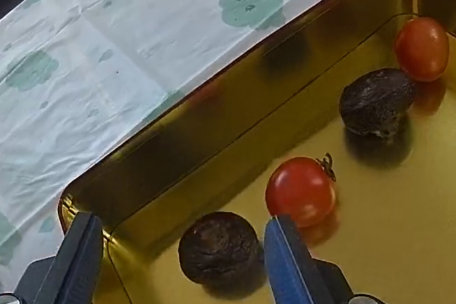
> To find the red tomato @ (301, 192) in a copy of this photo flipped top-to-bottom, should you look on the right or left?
right
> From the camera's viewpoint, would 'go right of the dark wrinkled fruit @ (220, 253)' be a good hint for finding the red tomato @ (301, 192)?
yes
